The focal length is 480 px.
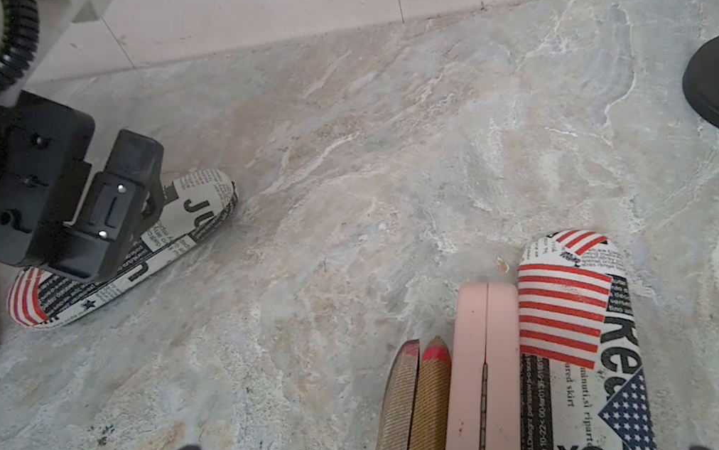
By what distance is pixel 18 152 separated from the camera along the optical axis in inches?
8.87

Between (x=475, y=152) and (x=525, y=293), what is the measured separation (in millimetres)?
141

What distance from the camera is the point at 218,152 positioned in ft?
1.524

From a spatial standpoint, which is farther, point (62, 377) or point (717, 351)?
point (62, 377)

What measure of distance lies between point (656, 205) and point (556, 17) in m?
0.231

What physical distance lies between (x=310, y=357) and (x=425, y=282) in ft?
0.279

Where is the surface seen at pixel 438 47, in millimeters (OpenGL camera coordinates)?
(82, 167, -469)

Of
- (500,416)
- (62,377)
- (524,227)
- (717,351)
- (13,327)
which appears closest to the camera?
(500,416)

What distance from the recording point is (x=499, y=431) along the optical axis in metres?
0.192

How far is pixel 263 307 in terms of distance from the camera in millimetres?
351

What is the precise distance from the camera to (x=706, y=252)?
0.272m

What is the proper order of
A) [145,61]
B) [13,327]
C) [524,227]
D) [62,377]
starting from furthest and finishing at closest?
[145,61]
[13,327]
[62,377]
[524,227]

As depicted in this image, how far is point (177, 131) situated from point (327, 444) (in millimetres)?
334

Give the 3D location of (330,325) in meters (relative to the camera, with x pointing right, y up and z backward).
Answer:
(-0.016, -0.061, -0.326)

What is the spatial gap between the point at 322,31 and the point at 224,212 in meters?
0.271

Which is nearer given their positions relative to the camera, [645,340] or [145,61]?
[645,340]

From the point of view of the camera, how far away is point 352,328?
0.320 metres

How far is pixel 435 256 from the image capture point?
1.087 ft

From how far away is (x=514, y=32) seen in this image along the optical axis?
1.469 ft

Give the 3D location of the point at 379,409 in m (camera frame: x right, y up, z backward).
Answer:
(0.014, -0.099, -0.285)

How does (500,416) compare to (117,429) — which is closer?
(500,416)

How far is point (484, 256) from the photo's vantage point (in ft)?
1.047

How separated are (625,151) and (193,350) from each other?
13.12 inches
